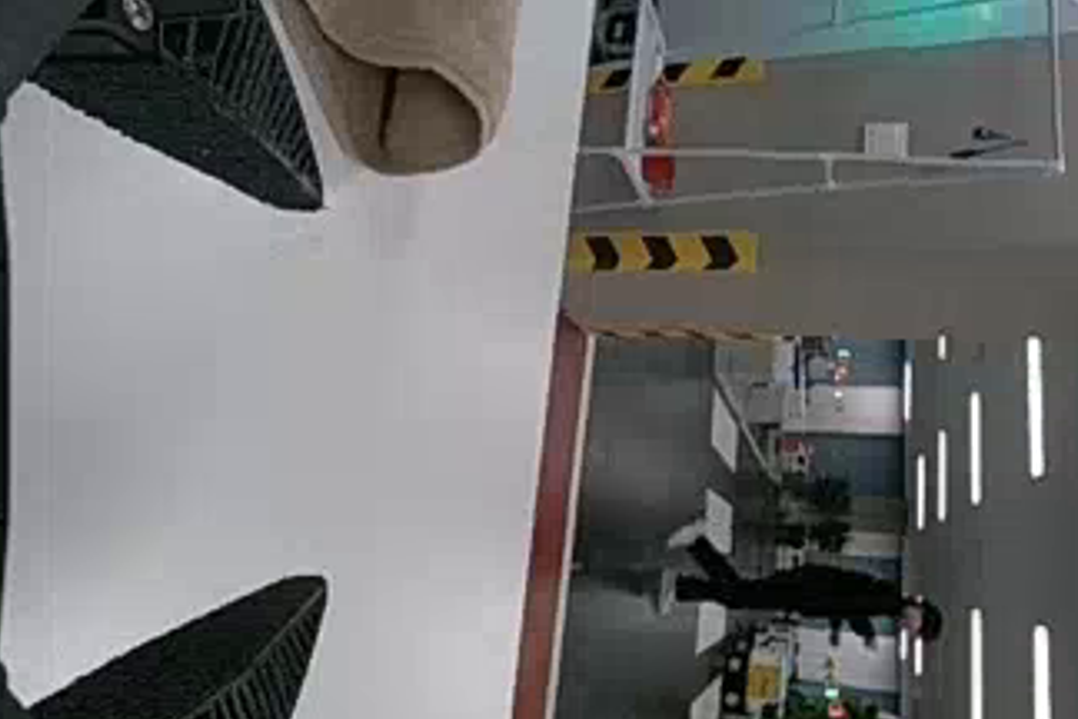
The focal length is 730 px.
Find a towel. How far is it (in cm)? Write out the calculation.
Pixel: (407, 51)
Endpoints: (314, 83), (510, 83)
Apparent size = 510 - 314 = 196 px
Real size ≈ 8.6 cm
Depth = focal length * real size / apparent size = 730 * 8.6 / 196 = 32.0 cm
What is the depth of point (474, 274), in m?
0.466
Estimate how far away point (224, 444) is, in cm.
27.9
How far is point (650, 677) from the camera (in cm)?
466.6
